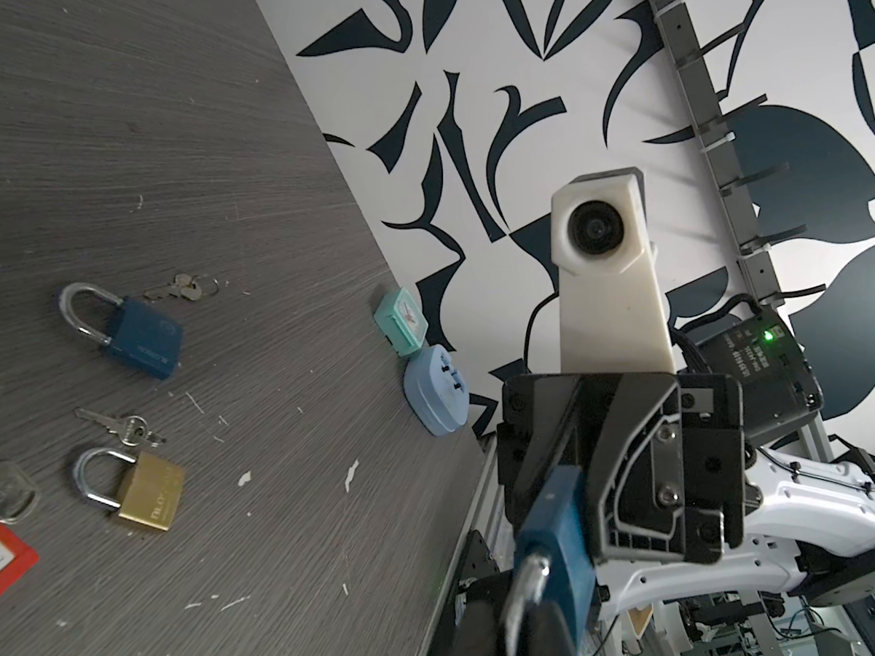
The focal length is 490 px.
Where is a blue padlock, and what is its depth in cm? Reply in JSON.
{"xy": [141, 341], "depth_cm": 28.4}
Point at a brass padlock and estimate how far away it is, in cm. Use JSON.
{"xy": [151, 486], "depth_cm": 26.3}
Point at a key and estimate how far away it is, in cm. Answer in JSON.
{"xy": [5, 489], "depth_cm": 21.4}
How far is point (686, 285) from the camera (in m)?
0.685
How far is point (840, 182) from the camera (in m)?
0.618
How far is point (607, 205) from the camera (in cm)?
18.2
